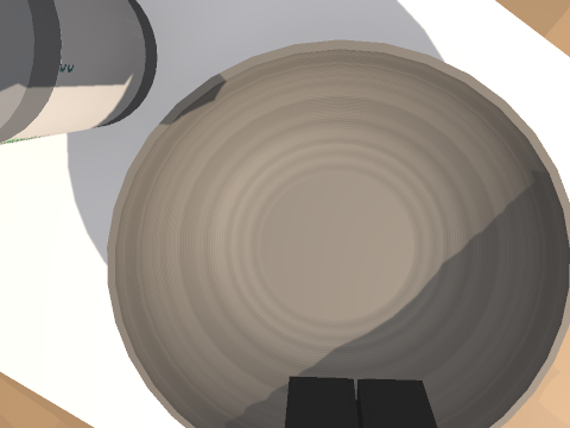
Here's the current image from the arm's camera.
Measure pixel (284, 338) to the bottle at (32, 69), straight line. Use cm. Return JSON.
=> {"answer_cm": 16}
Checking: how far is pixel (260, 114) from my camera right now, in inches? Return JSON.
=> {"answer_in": 8}
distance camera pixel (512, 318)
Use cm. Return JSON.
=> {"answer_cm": 21}
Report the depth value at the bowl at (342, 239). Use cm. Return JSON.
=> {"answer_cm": 24}
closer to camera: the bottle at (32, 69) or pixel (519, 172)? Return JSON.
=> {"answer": "bottle at (32, 69)"}
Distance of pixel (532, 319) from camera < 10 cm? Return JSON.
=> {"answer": false}
